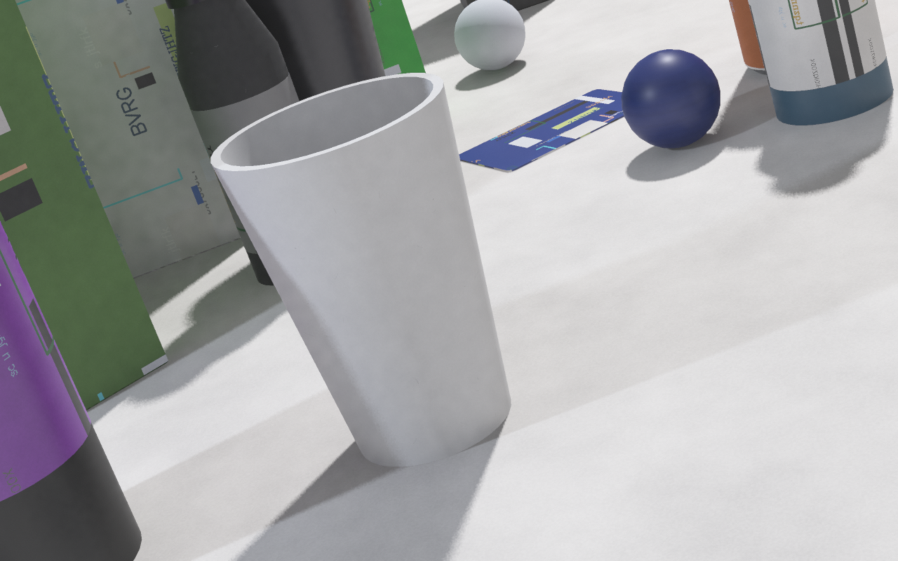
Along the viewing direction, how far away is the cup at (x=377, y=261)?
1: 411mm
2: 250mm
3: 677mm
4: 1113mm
1: 411mm
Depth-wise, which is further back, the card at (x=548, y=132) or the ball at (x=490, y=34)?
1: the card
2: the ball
2: the ball
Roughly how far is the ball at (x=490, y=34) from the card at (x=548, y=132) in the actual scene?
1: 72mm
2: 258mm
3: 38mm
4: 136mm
4: 136mm
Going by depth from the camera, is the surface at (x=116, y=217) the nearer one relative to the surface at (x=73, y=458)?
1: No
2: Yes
1: No
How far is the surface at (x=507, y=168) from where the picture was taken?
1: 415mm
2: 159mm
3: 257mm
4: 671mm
4: 671mm
